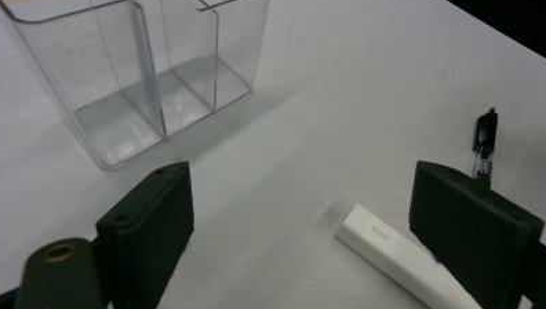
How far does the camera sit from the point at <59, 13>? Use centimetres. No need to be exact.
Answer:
Around 26 cm.
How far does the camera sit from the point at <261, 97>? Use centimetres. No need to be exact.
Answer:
Around 25 cm.
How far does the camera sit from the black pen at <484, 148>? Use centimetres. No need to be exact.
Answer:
Around 25 cm.
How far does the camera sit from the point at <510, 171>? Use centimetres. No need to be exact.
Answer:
Around 25 cm.
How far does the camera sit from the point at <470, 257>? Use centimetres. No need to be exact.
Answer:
Around 7 cm.
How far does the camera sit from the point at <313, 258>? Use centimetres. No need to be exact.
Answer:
Around 18 cm.
